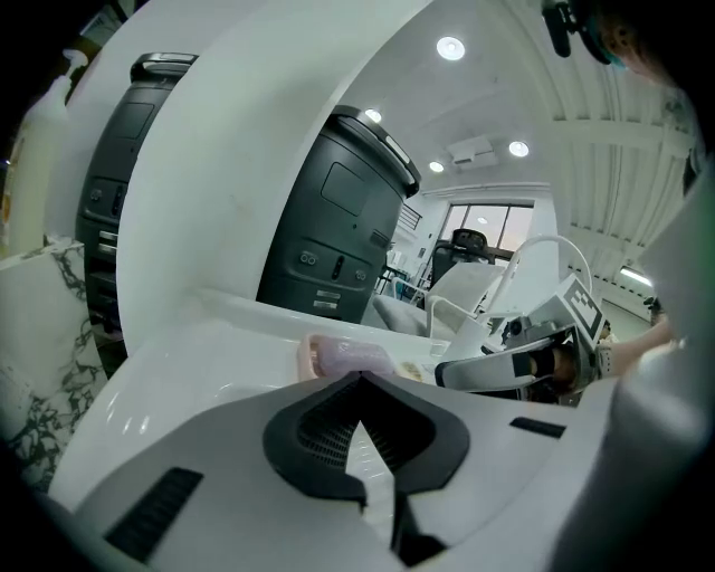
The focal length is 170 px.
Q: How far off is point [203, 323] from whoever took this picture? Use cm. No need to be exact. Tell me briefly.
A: Seen from the camera, point [203, 323] lies at a depth of 14 centimetres.
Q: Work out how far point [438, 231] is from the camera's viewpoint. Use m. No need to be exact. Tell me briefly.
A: Measured from the camera, point [438, 231] is 6.19 metres away.
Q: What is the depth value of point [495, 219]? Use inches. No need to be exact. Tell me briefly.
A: The range from the camera to point [495, 219] is 171 inches.
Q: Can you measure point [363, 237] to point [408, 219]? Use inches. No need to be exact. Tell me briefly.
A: Point [408, 219] lies at a distance from point [363, 237] of about 257 inches.
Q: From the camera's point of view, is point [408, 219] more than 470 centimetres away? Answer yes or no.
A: yes
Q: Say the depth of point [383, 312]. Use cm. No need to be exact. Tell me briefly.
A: In camera coordinates, point [383, 312] has a depth of 87 centimetres.
